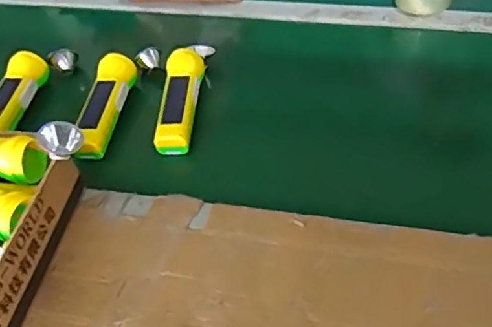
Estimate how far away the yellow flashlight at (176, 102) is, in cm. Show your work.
Edge pixels: (188, 47), (167, 155)
Actual span ≈ 14.9 cm
Apparent span = sqrt((188 - 167)^2 + (155 - 47)^2) = 110 px
Focal length ≈ 510 px
Distance = focal length * actual span / apparent span = 510 * 14.9 / 110 = 69.1 cm
